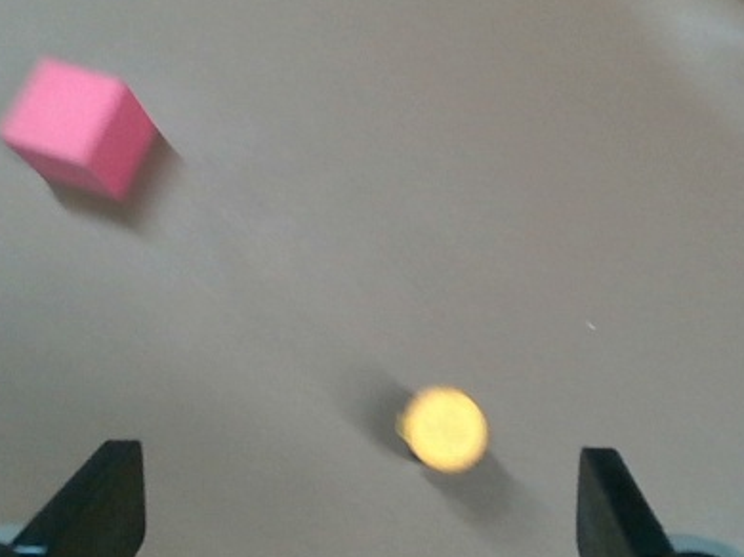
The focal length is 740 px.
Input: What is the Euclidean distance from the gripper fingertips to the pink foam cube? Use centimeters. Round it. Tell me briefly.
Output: Looks like 36 centimetres.
